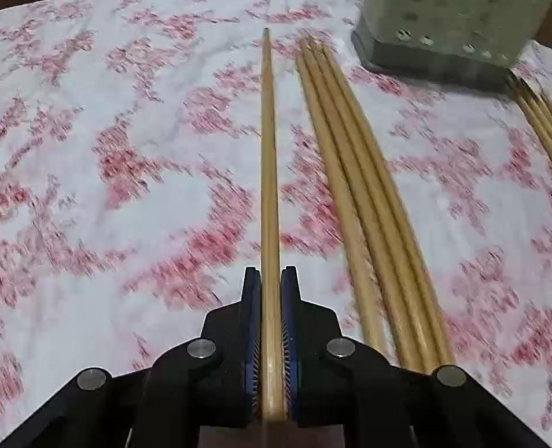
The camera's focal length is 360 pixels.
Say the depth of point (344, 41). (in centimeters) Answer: 24.0 cm.
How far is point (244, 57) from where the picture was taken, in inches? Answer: 8.4 in.
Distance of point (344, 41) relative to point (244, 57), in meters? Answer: 0.082 m.
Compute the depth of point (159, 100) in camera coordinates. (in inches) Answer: 7.2 in.
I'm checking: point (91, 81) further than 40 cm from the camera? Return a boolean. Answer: False
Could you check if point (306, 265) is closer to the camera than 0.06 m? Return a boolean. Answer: False
